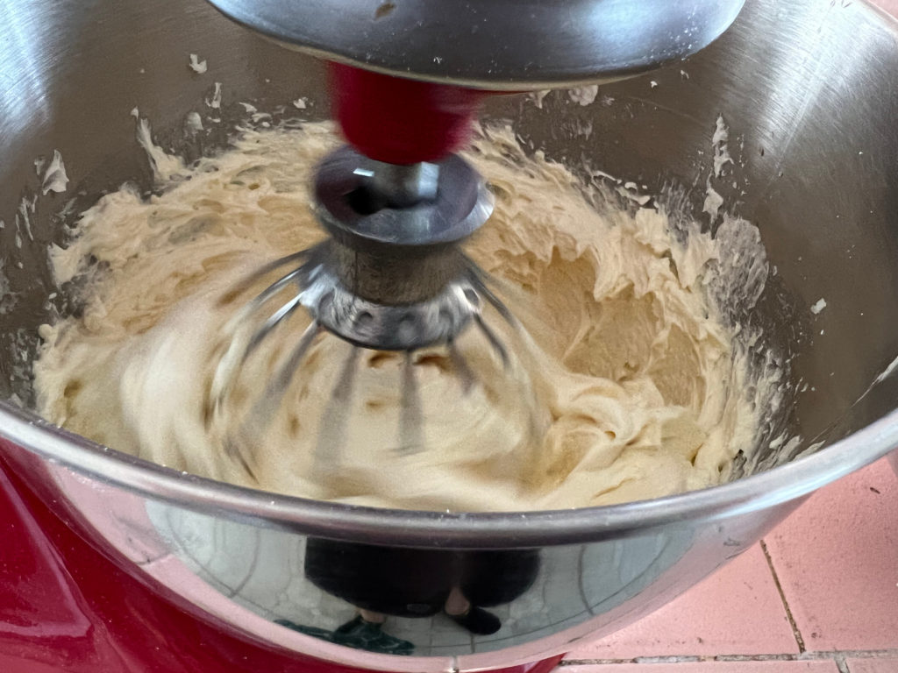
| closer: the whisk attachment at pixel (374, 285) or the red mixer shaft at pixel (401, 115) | red mixer shaft |
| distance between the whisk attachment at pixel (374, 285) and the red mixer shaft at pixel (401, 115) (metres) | 0.07 |
